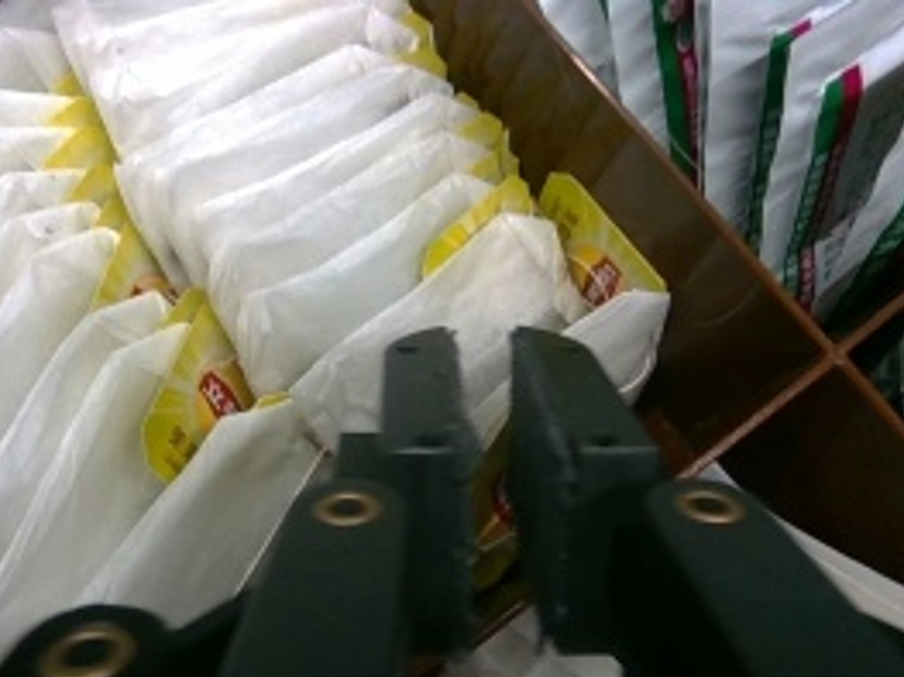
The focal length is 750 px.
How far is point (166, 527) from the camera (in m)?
0.105
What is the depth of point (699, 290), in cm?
11.7
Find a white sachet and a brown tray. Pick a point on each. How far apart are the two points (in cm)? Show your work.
White sachet: pixel (97, 489), depth ≈ 10.6 cm
Brown tray: pixel (761, 403), depth ≈ 10.8 cm
Offset across the image ≈ 9.6 cm
Depth offset = 10.8 - 10.6 = 0.2 cm
Straight-line distance = √(offset across the image² + depth offset²) = √(9.6² + 0.2²) = 9.6 cm
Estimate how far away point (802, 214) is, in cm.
12.2
